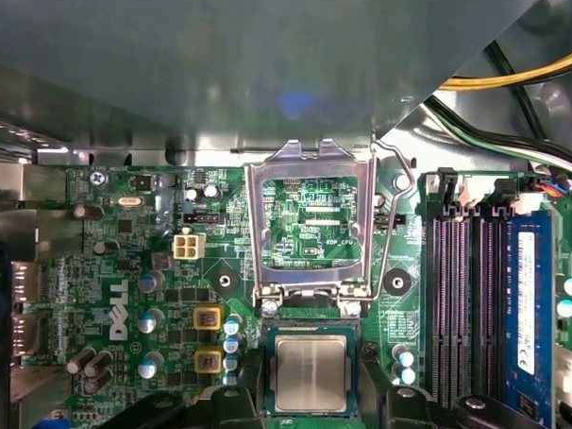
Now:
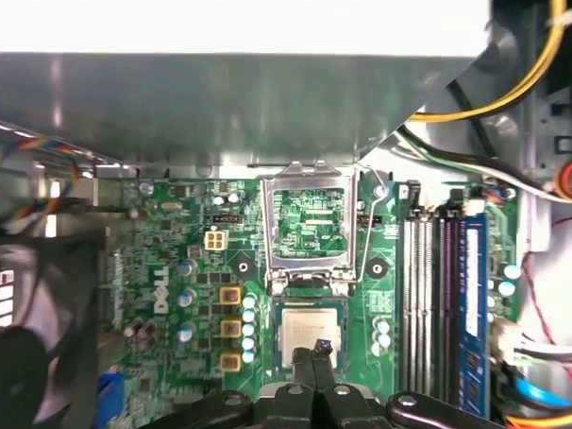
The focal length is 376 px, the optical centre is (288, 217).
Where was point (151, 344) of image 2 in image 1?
[103, 382]
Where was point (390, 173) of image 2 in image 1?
[412, 160]
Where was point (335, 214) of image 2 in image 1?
[344, 212]
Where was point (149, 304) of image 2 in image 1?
[103, 329]
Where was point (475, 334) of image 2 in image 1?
[531, 370]
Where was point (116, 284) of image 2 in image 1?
[60, 303]
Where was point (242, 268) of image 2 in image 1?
[223, 282]
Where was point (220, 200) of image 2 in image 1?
[193, 194]
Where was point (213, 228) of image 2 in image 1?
[185, 230]
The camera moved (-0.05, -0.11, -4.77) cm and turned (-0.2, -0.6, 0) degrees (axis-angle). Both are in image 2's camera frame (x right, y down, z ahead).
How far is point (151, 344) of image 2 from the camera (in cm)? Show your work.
Match in image 1: (103, 382)
Lens distortion: small
With the camera's turn undone = (103, 382) rotated by (0.2, 0.6, 0) degrees = (108, 380)
Disparity in x = 108 - 151 = -43 px
Pixels from centre = 108 - 288 = -180 px
Depth = (focal length * move right - pixels from centre * move ahead) / disparity = (376 * (-0.05) - (-180) * (-4.77)) / (-43) = (-18.8 - 858.6) / (-43) = -877.4 / (-43) = 20.4 cm
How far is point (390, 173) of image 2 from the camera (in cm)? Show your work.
Match in image 1: (412, 160)
Lens distortion: small
With the camera's turn undone = (412, 160) rotated by (0.2, 0.6, 0) degrees = (416, 158)
Disparity in x = 416 - 390 = 26 px
Pixels from centre = 416 - 288 = 128 px
Depth = (focal length * move right - pixels from centre * move ahead) / disparity = (376 * (-0.05) - 128 * (-4.77)) / 26 = (-18.8 - (-610.56)) / 26 = 591.76 / 26 = 22.8 cm
